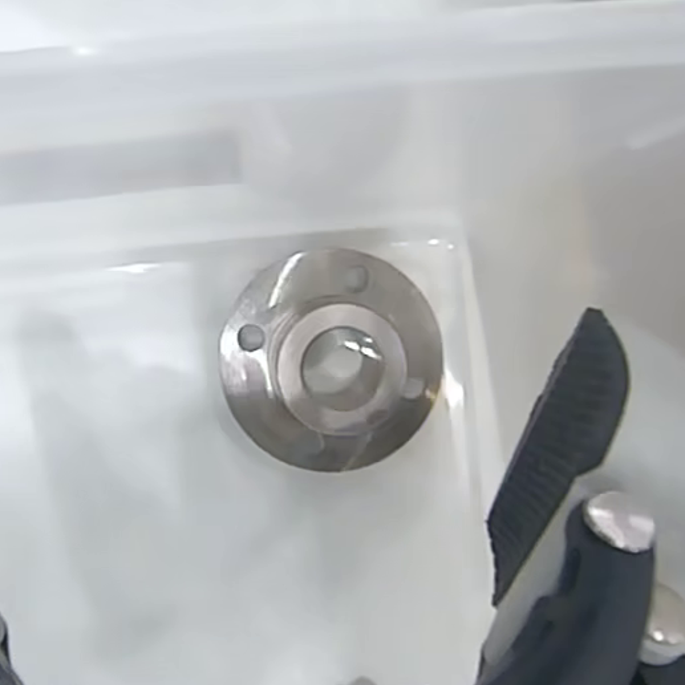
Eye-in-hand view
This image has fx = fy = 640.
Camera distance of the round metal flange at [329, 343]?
roughly 17.3 centimetres

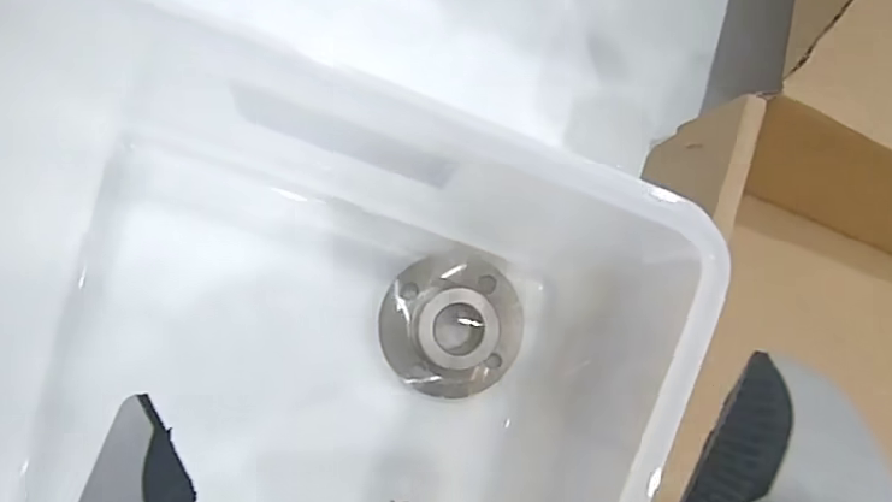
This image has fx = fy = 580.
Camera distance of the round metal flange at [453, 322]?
roughly 23.5 centimetres

